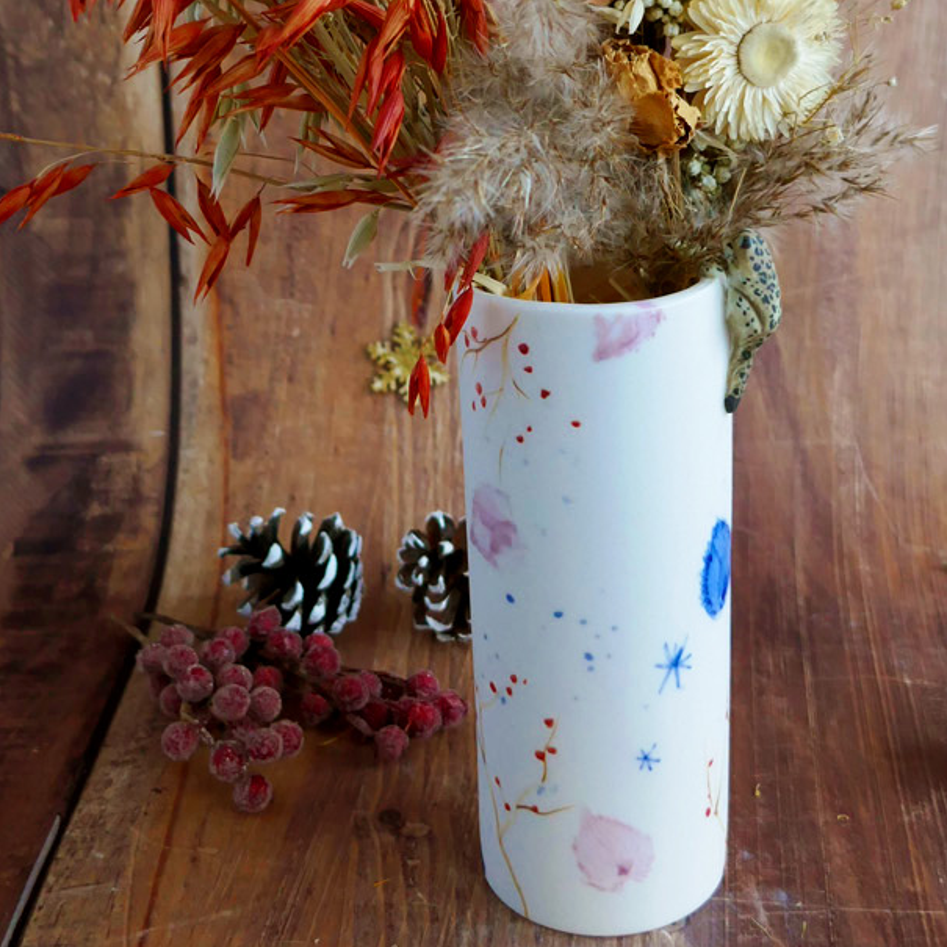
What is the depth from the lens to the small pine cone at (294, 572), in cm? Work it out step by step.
Edges: (218, 553), (361, 553)
Real size across the line of sight ~ 5.5 cm
Apparent size = 361 - 218 = 143 px
Focal length ~ 1540 px
Distance = focal length * real size / apparent size = 1540 * 5.5 / 143 = 59.2 cm
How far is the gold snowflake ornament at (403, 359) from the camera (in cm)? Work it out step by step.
Edges: (369, 379), (433, 347)
Real size across the line of sight ~ 3.1 cm
Apparent size = sqrt((433 - 369)**2 + (379 - 347)**2) = 72 px
Distance = focal length * real size / apparent size = 1540 * 3.1 / 72 = 66.3 cm
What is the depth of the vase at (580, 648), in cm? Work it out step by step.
Edges: (588, 303), (617, 935)
Real size across the line of sight ~ 18.1 cm
Apparent size = sqrt((617 - 588)**2 + (935 - 303)**2) = 633 px
Distance = focal length * real size / apparent size = 1540 * 18.1 / 633 = 44.0 cm
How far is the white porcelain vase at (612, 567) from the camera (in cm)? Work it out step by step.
Edges: (591, 305), (616, 936)
Real size across the line of sight ~ 18.1 cm
Apparent size = sqrt((616 - 591)**2 + (936 - 305)**2) = 631 px
Distance = focal length * real size / apparent size = 1540 * 18.1 / 631 = 44.2 cm
